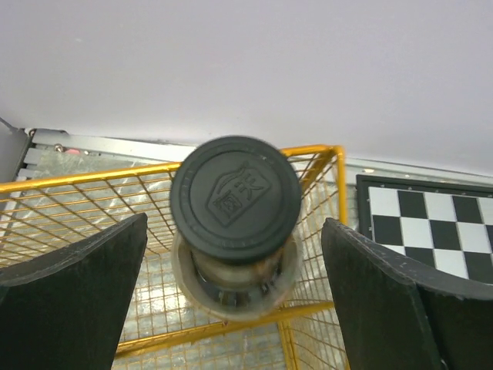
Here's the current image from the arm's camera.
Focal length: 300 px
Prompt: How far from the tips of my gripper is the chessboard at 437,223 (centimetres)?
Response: The gap is 31.7 centimetres.

